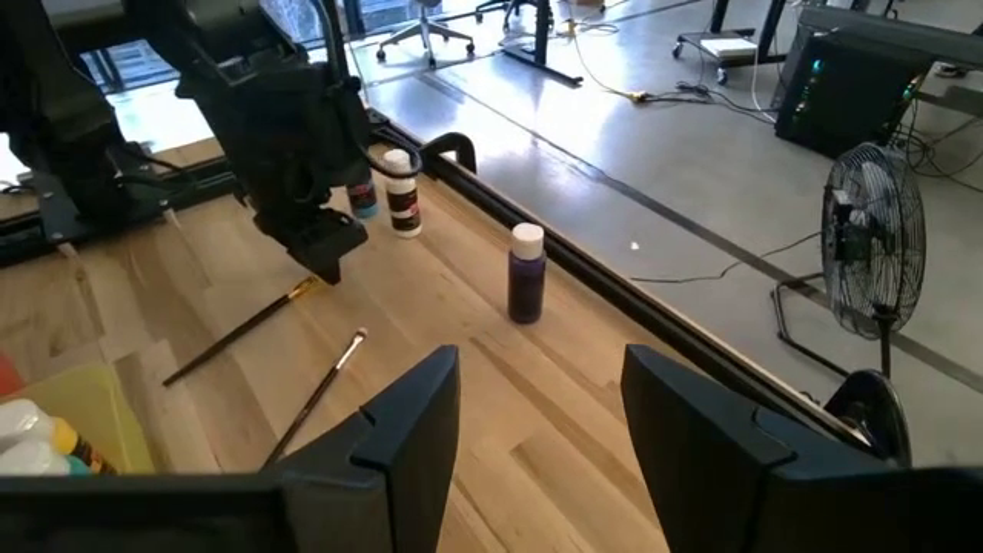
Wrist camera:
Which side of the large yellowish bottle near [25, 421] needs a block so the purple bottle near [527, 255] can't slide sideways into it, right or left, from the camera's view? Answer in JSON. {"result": "right"}
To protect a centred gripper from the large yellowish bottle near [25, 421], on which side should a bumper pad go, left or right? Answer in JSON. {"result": "left"}
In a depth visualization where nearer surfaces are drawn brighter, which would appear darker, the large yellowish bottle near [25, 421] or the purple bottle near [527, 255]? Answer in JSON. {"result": "the purple bottle"}
